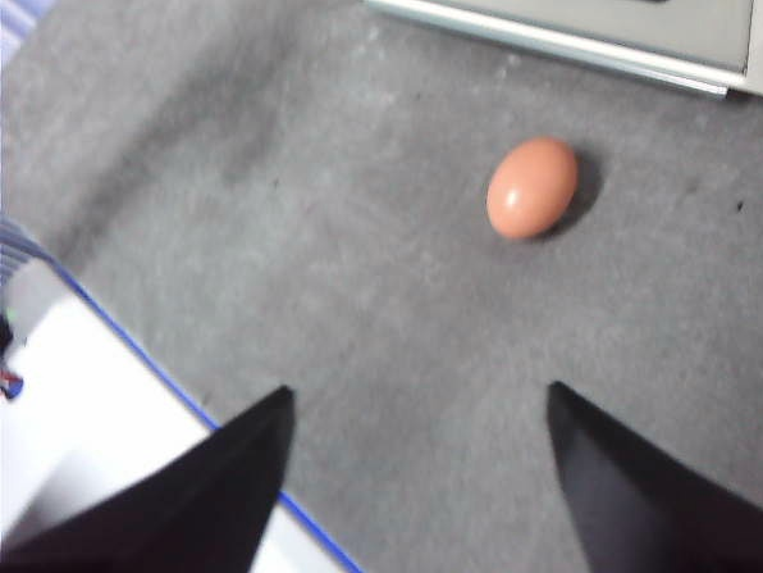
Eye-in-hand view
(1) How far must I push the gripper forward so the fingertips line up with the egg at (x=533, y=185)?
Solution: 7.5 inches
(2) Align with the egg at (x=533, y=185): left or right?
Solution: right
